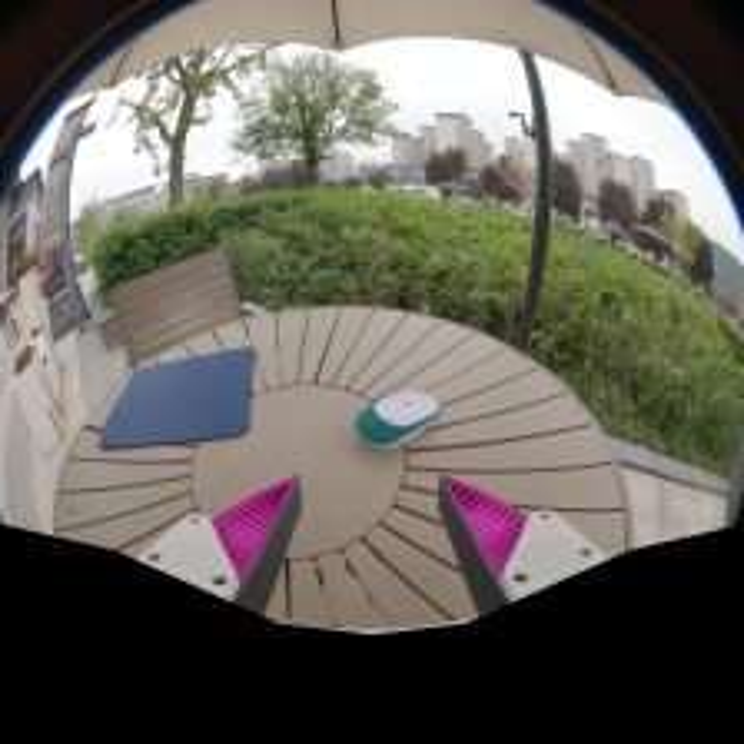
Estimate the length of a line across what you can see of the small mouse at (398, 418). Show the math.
True span: about 5.2 cm
Opposite edges: (385, 399), (411, 438)
Apparent span = sqrt((411 - 385)^2 + (438 - 399)^2) = 47 px
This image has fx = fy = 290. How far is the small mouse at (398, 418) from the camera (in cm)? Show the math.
Depth = focal length * true span / apparent span = 290 * 5.2 / 47 = 32.1 cm
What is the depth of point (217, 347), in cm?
48.5
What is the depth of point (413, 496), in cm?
25.3
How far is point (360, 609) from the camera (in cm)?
16.4
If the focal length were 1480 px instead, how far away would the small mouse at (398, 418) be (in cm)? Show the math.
Depth = focal length * true span / apparent span = 1480 * 5.2 / 47 = 163.7 cm
